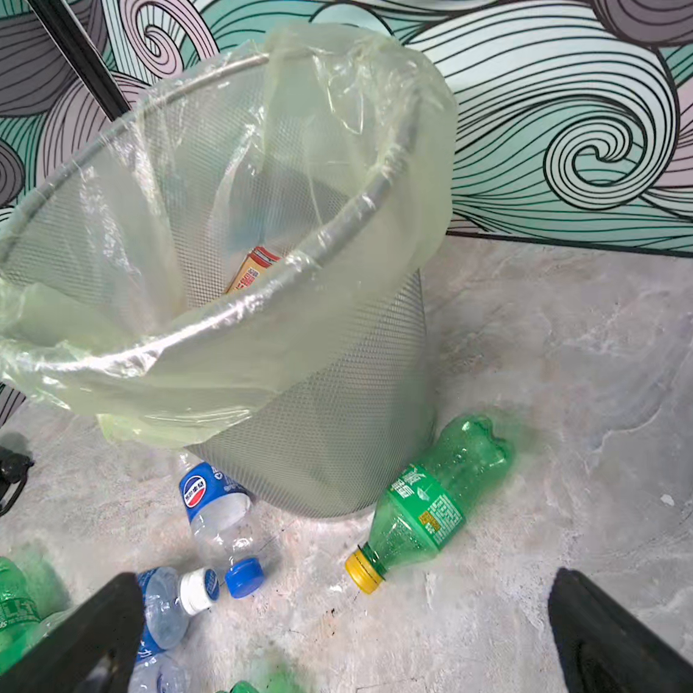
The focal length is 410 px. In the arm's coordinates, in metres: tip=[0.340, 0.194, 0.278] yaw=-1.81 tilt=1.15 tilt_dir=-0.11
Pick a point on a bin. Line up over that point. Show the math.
Bin: at (186, 330)
Spot straight below the gripper: (443, 670)
Error right in the picture ≈ -0.056 m
Error up in the picture ≈ 0.083 m
Picture right, in the arm's axes = (cos(yaw), sin(yaw)) = (cos(-1.81), sin(-1.81)) = (-0.237, -0.972)
Picture up, in the arm's axes = (-sin(yaw), cos(yaw)) = (0.972, -0.237)
Move = error right × picture right + error up × picture up = -0.056 × (-0.237, -0.972) + 0.083 × (0.972, -0.237) = (0.094, 0.035) m
Target = tip + move = (0.340, 0.194) + (0.094, 0.035) = (0.434, 0.229) m
Distance to move = √(0.094² + 0.035²) = 0.100 m
Lined up before the move (within 0.02 m)? 0.100 ≥ 0.02, so no
